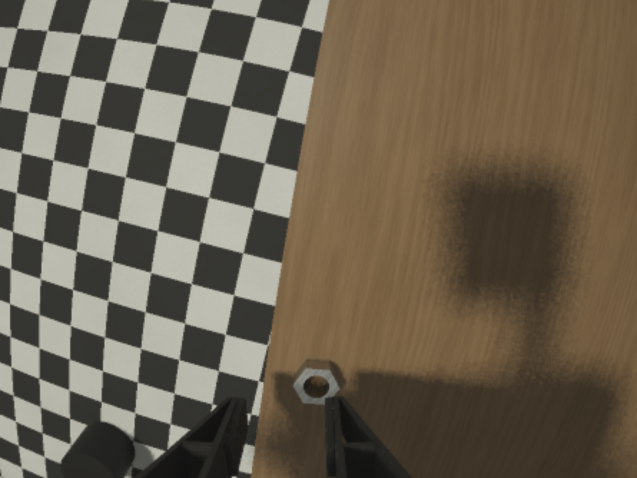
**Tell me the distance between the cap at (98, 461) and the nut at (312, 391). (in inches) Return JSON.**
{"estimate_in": 3.1}

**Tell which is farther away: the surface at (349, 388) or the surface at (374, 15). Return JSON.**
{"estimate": "surface at (349, 388)"}

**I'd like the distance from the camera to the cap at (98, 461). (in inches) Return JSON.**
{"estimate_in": 5.0}

